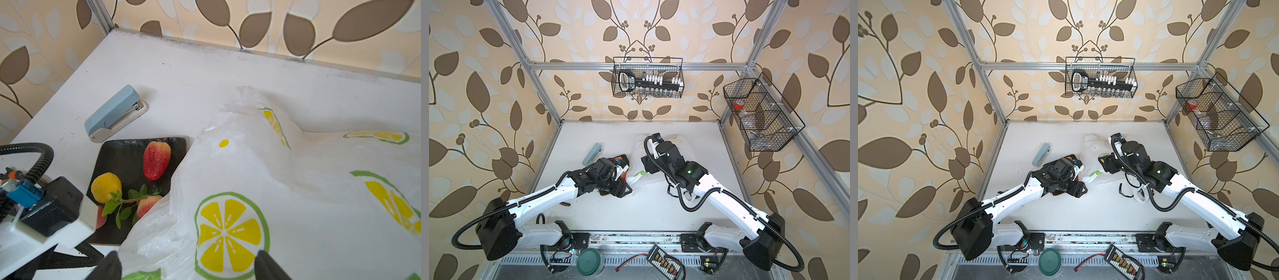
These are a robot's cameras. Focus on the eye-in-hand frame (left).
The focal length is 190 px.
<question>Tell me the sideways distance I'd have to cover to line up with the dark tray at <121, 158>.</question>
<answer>left 5.4 in</answer>
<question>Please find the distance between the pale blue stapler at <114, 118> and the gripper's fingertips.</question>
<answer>16.1 in</answer>
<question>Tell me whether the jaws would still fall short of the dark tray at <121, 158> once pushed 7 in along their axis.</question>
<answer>yes</answer>
